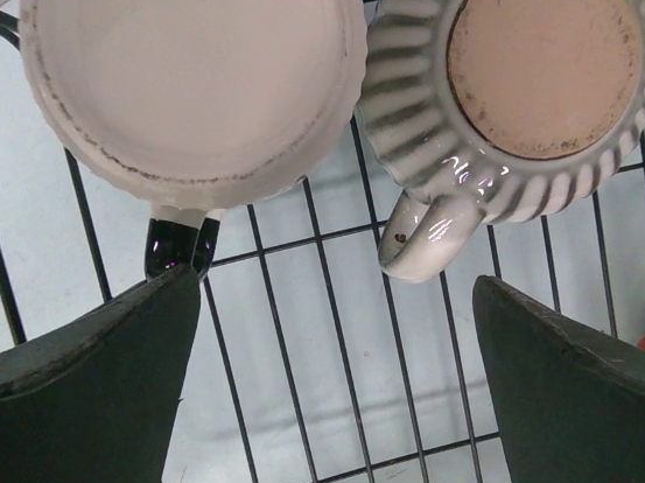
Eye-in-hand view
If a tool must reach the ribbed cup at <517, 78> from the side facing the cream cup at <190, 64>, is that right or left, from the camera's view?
Left.
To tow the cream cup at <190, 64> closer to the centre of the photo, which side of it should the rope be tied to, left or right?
Right.
